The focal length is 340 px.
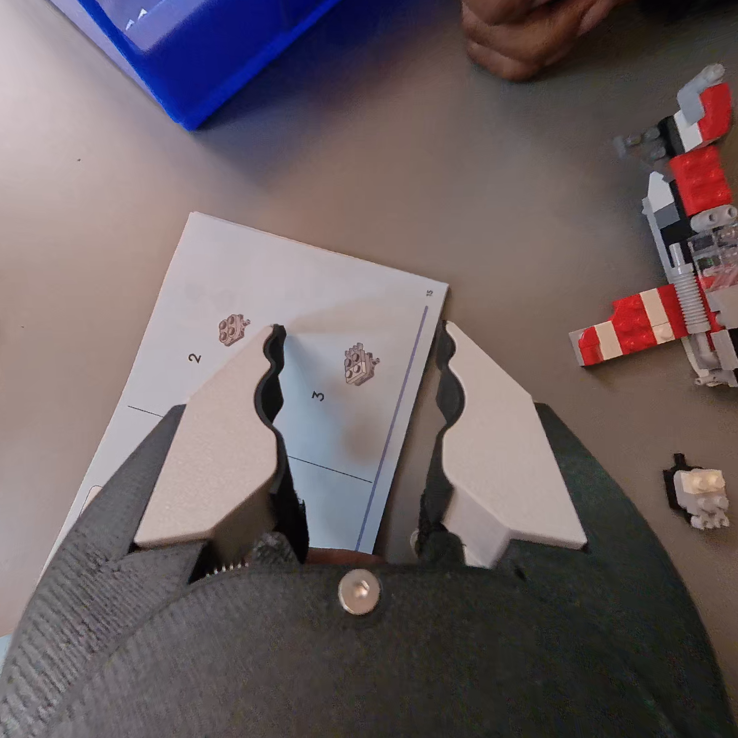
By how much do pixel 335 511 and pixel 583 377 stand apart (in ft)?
0.411

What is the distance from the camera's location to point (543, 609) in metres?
0.050

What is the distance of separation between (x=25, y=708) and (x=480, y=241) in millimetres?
185

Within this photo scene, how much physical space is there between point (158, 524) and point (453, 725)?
5.5 centimetres

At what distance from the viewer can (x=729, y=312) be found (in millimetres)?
138

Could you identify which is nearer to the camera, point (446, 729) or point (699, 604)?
point (446, 729)

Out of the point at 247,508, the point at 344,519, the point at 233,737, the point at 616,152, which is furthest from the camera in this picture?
the point at 616,152

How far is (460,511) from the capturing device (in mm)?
69

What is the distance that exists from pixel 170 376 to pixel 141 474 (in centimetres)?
9.1

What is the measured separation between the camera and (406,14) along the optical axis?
0.172 meters

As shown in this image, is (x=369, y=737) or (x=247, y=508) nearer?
(x=369, y=737)

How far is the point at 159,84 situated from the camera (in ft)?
0.390

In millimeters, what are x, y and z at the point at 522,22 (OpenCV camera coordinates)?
(62, -140, 136)

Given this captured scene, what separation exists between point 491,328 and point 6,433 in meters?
0.222

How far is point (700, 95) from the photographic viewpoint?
12.7cm

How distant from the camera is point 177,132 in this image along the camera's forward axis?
0.162 m

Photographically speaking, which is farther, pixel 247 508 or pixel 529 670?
pixel 247 508

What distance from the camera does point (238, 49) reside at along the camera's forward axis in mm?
131

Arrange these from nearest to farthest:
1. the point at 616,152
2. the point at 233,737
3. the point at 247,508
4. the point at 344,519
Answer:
the point at 233,737 → the point at 247,508 → the point at 344,519 → the point at 616,152

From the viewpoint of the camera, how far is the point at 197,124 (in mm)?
159

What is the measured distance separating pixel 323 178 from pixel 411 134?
0.160ft

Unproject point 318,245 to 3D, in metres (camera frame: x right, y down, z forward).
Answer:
(-0.024, -0.059, 0.159)

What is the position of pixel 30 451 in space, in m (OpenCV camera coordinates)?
(-0.149, 0.036, 0.145)
